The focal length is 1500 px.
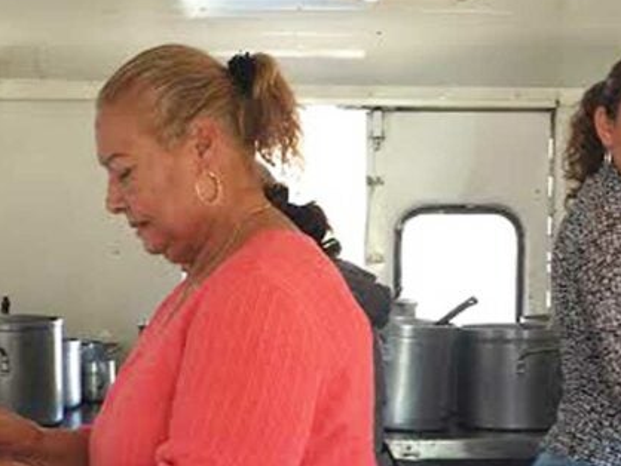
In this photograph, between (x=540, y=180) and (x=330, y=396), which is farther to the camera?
(x=540, y=180)

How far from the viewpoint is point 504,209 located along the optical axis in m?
4.41

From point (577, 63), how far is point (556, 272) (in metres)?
1.57

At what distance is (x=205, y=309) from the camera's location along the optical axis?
1.62 meters

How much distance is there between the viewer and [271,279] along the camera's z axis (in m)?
1.61

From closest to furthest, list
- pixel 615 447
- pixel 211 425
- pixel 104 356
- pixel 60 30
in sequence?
pixel 211 425, pixel 615 447, pixel 60 30, pixel 104 356

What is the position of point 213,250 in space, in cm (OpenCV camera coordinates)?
(-11, 2, 176)

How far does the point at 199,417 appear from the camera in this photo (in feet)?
5.15

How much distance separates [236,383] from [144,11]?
1.87 meters

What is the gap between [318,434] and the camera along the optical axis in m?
1.66

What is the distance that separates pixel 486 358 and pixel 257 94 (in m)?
1.96

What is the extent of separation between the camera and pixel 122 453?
67.3 inches

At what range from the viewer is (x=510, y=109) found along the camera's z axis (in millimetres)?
4401

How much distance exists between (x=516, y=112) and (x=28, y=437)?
8.50 ft

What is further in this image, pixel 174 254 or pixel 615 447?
pixel 615 447

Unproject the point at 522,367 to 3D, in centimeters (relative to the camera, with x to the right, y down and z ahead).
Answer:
(51, 32, 360)

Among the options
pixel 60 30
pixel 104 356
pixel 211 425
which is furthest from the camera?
pixel 104 356

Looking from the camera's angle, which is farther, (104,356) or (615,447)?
(104,356)

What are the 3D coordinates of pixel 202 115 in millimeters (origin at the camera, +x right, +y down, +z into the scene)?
(-122, -134, 1740)

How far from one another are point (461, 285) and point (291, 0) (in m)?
1.50

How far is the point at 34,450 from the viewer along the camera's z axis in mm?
2101

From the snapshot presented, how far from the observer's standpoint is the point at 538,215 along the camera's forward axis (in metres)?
4.41

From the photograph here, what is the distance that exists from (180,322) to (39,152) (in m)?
2.88
